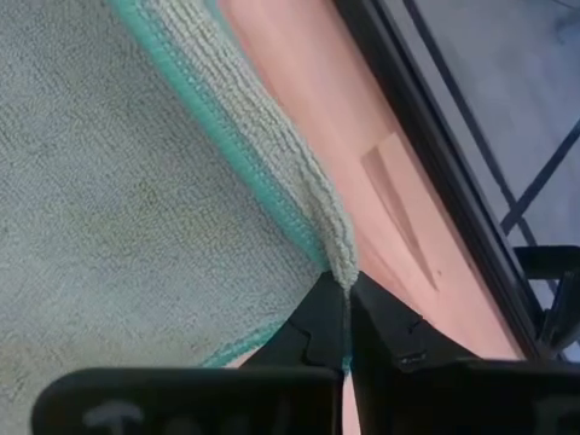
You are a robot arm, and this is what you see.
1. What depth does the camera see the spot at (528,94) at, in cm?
Its depth is about 207 centimetres.
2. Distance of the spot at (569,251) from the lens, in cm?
Looks like 32 centimetres.
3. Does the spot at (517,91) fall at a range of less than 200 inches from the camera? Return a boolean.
true
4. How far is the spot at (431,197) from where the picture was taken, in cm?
It's 27 centimetres away.
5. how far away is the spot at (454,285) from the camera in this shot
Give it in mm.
Roughly 272 millimetres.
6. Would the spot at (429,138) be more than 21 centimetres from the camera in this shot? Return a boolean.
true
